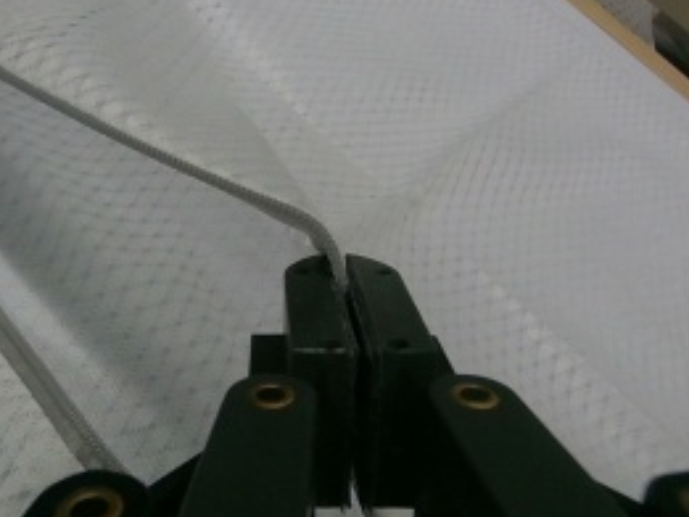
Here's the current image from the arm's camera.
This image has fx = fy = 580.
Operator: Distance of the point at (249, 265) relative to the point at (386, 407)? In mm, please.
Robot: 101
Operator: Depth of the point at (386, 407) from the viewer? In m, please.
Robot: 0.078
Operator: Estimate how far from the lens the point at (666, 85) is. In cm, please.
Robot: 35.0
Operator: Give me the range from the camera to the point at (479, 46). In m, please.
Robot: 0.290
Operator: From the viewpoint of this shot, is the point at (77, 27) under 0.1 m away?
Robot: No.
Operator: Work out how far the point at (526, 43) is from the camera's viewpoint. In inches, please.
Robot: 12.2
